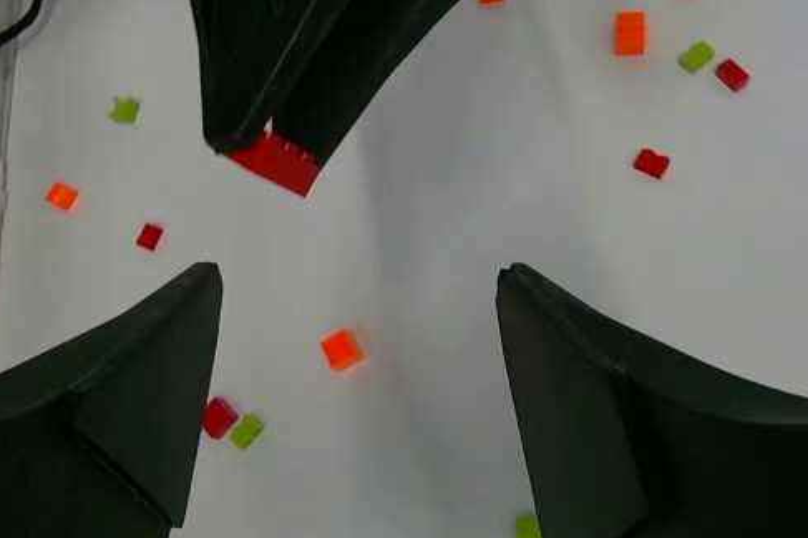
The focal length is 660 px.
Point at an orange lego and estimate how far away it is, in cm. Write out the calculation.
Location: (631, 29)
Edges: (631, 12), (631, 55)
Apparent size = 55 - 12 = 43 px
Real size ~ 2.5 cm
Distance from the camera = focal length * real size / apparent size = 660 * 2.5 / 43 = 38.4 cm
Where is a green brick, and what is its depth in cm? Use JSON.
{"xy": [697, 57], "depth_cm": 35.7}
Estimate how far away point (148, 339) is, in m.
0.102
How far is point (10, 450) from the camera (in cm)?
6.3
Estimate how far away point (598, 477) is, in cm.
8.9
